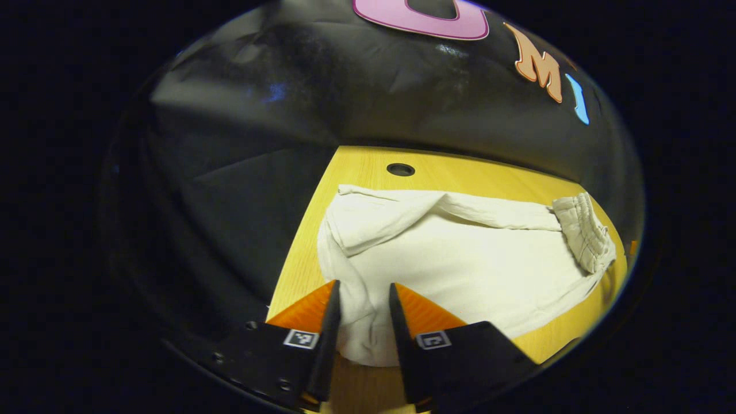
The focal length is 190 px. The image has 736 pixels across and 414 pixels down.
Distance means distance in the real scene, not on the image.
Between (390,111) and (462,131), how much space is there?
0.185 metres

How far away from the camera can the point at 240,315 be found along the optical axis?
13.17 inches

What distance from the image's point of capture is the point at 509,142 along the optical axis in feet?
1.222

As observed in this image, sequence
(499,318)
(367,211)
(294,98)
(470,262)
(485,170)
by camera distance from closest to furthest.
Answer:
1. (499,318)
2. (470,262)
3. (367,211)
4. (294,98)
5. (485,170)

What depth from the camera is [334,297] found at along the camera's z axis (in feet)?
0.364

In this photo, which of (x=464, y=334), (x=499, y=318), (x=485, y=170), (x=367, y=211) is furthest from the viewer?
(x=485, y=170)

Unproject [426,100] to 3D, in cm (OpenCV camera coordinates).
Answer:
(12.4, -26.0, 30.9)

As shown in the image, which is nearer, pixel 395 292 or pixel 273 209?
pixel 395 292

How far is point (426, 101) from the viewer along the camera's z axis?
1.018ft

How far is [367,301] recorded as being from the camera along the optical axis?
0.127 meters

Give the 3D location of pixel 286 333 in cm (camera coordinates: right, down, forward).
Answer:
(-3.7, 6.5, 6.0)

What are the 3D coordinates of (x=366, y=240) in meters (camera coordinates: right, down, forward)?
(-0.001, 0.032, 0.173)

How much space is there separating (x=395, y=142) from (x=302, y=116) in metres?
0.219

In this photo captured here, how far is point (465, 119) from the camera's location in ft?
1.110

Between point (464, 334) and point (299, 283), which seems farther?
point (299, 283)

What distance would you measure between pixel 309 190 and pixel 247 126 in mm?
242

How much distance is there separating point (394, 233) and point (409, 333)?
11.9 centimetres

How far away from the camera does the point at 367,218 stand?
191mm

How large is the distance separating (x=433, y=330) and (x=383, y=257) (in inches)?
3.82

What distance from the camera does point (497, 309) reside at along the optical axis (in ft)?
0.359

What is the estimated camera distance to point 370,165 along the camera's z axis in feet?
1.144

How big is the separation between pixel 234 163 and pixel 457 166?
0.517 meters

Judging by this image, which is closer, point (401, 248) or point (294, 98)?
point (401, 248)
